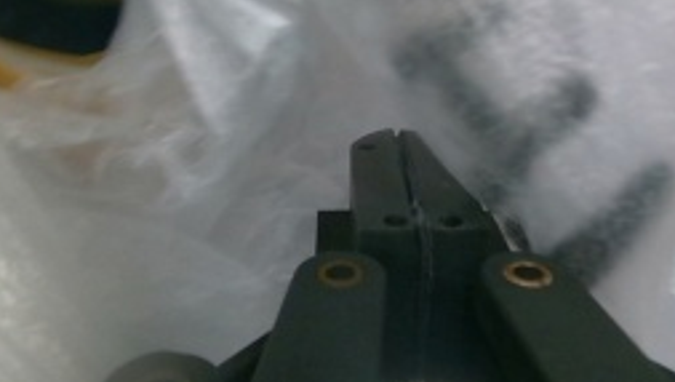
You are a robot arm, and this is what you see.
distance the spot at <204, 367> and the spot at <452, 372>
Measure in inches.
About 1.4 in
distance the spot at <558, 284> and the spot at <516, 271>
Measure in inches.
About 0.2 in
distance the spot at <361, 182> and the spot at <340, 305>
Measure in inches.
About 1.1 in
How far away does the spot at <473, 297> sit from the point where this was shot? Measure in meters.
About 0.079 m
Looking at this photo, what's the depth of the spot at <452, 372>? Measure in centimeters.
About 8.0 cm
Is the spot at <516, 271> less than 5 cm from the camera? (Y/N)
N
